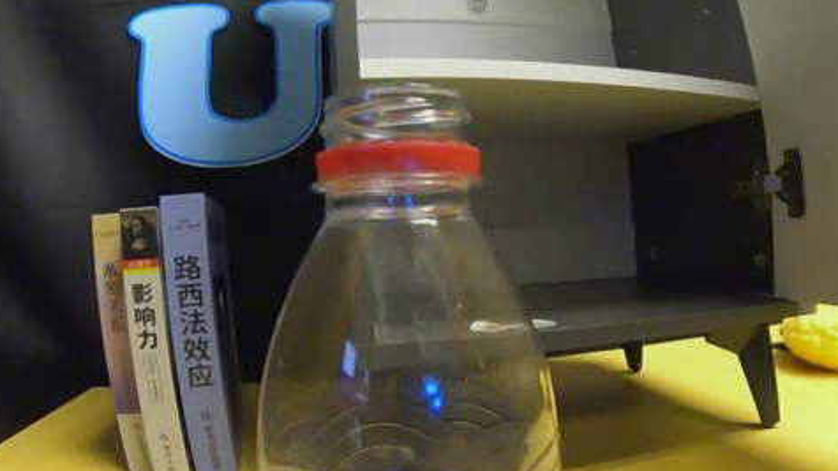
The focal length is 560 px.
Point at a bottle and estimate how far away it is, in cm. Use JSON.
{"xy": [406, 426], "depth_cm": 9.3}
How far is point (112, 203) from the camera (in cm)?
73.5
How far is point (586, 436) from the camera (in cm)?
47.2
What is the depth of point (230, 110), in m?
0.751
